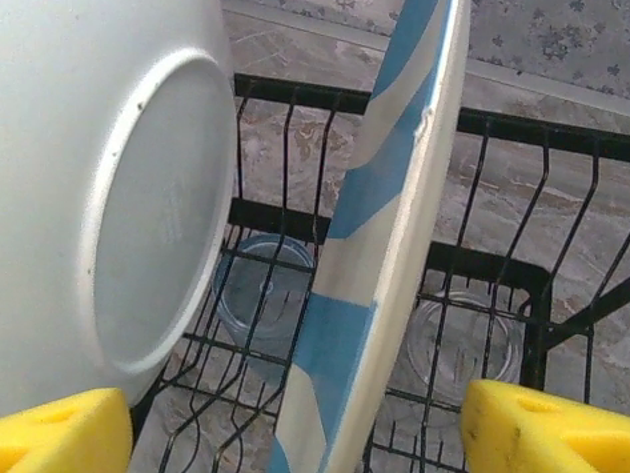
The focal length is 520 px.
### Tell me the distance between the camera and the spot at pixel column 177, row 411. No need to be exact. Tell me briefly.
17 in.

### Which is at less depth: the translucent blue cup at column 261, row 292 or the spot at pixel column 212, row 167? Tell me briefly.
Should be the spot at pixel column 212, row 167.

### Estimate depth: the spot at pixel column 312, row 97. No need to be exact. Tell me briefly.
Around 10 in.

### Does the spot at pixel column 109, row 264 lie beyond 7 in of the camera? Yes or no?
no

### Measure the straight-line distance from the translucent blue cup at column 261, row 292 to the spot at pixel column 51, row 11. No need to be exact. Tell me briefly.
~8 in

